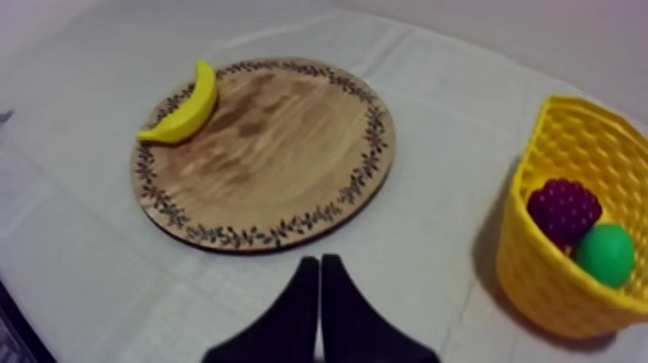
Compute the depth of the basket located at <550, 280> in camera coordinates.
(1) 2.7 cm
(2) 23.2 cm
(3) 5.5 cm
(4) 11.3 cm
(2) 23.2 cm
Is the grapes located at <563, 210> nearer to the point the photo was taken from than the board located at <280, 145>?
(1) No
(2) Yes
(2) Yes
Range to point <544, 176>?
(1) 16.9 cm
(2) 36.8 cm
(2) 36.8 cm
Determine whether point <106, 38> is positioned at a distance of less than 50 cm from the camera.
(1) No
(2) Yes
(1) No
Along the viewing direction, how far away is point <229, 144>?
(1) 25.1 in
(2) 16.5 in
(2) 16.5 in
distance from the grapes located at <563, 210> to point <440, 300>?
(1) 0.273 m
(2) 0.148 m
(2) 0.148 m
